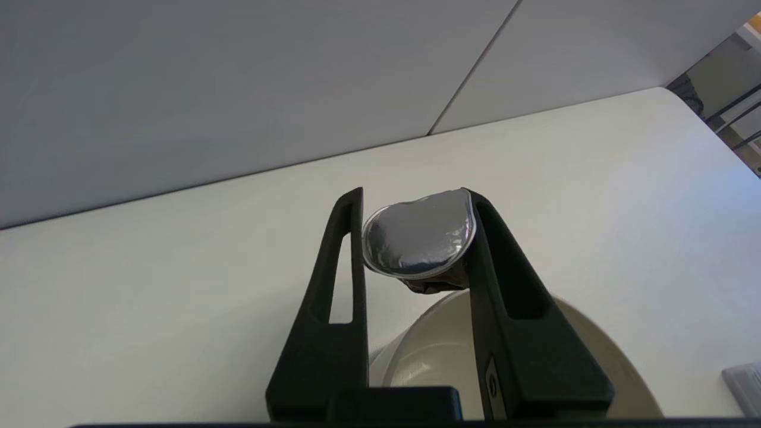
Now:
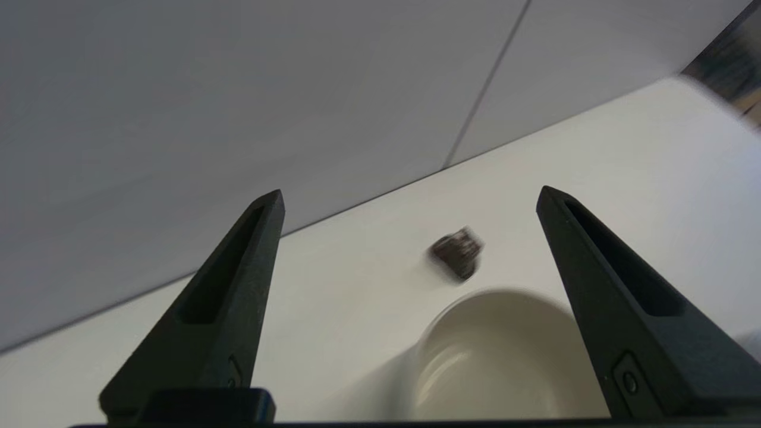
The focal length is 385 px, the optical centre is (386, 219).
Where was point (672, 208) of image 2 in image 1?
[663, 217]
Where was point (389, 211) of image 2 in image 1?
[353, 174]
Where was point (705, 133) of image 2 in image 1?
[689, 147]
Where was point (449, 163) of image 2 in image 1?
[434, 130]
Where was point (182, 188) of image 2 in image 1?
out of view
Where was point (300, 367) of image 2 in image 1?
[202, 374]
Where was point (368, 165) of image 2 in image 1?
[335, 100]
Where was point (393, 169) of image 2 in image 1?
[366, 117]
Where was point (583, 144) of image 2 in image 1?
[576, 136]
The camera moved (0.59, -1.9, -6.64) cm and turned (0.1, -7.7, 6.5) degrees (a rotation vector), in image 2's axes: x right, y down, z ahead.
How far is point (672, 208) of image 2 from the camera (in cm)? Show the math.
Same point in image 1: (663, 217)
Lens distortion: small
Corrected for the turn = (663, 217) rotated by (-0.1, 7.7, -6.5) degrees = (748, 179)
Disparity in x = 748 - 672 = 76 px
Pixels from centre = 748 - 386 = 362 px
Depth = (focal length * move right - pixels from centre * move ahead) / disparity = (385 * 0.59 - 362 * (-6.64)) / 76 = (227.15 - (-2403.68)) / 76 = 2630.83 / 76 = 34.6 cm
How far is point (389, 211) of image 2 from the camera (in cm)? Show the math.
Same point in image 1: (353, 174)
Lens distortion: small
Corrected for the turn = (353, 174) rotated by (-0.1, 7.7, -6.5) degrees = (400, 176)
Disparity in y = 176 - 211 = -35 px
Pixels from centre = 176 - 219 = -43 px
Depth = (focal length * move down - pixels from centre * move ahead) / disparity = (385 * (-1.9) - (-43) * (-6.64)) / (-35) = (-731.5 - 285.52) / (-35) = -1017.02 / (-35) = 29.1 cm
